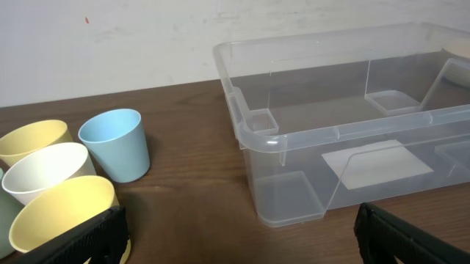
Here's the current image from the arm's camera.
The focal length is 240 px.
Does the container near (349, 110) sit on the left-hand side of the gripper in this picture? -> no
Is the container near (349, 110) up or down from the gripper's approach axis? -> It's down in the gripper's frame.
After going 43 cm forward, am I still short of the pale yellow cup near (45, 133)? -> no
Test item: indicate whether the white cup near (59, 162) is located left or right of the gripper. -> I'd say left.
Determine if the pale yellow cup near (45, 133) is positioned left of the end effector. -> yes
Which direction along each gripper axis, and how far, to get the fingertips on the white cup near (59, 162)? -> You'd move 21.1 cm left, 8.5 cm down and 16.7 cm forward.
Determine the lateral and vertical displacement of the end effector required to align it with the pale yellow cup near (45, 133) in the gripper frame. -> Shift 26.0 cm left and 7.0 cm down.
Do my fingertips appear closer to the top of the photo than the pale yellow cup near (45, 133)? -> No.
